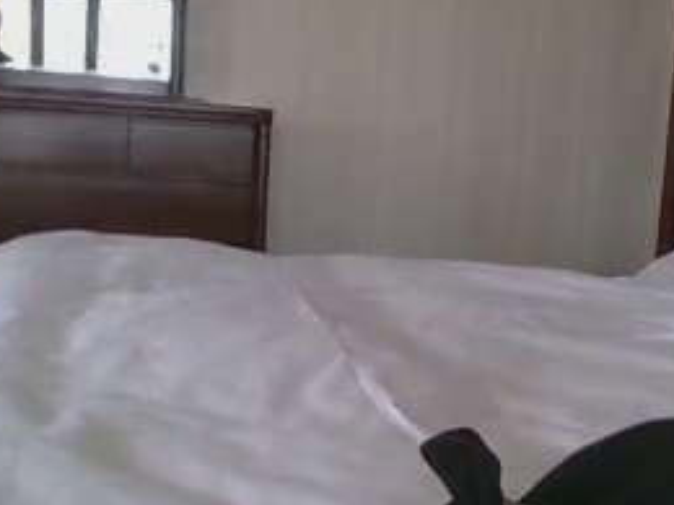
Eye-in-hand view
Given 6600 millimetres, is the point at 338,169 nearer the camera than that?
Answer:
yep
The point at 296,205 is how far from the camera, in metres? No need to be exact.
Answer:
3.56 metres
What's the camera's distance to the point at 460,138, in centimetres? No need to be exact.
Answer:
365 centimetres
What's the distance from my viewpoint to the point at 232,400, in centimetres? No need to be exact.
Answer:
70 centimetres
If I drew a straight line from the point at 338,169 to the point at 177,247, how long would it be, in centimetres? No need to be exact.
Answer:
217 centimetres
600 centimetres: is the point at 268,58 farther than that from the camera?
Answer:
nope
